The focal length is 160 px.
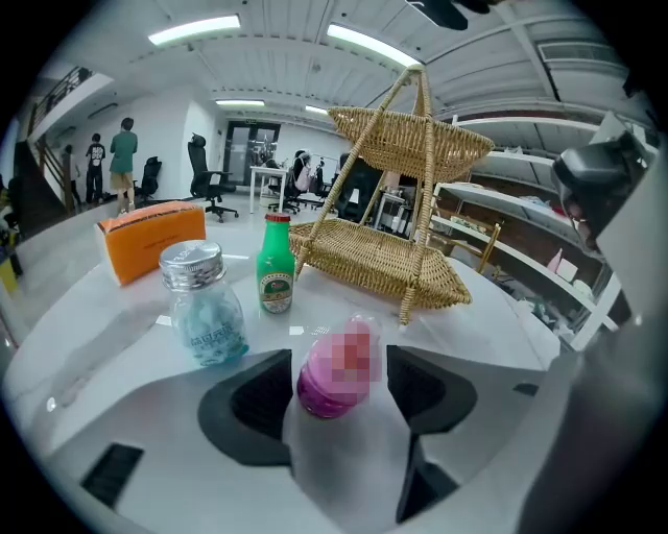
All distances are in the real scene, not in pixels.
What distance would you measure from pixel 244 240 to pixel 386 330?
0.292 m

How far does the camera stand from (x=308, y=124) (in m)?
3.757

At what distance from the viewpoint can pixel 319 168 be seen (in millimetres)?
3473

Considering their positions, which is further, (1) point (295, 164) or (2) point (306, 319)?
(1) point (295, 164)

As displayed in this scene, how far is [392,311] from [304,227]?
0.194 m

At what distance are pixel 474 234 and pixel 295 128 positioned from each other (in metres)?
5.490

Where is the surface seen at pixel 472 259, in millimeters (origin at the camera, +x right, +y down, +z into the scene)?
(1624, -127, 1548)

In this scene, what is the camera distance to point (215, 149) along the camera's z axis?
3316 millimetres

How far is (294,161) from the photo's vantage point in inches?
94.92

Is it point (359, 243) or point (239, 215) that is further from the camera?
point (239, 215)

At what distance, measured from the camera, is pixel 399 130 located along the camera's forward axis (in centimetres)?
13.8

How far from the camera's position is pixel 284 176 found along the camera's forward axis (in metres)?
2.221

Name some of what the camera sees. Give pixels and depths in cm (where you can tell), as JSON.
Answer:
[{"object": "silver lid", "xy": [192, 266]}, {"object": "red cap", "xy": [278, 218], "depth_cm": 11.2}, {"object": "small pink bottle", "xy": [335, 373]}]

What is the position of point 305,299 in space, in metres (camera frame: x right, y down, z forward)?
(-0.035, 0.034, 0.172)

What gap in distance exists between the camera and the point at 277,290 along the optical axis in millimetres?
132

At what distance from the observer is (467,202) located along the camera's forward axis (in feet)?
5.667

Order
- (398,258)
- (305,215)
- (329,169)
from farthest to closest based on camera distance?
(329,169) > (305,215) > (398,258)

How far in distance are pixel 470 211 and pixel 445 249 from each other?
0.746 m
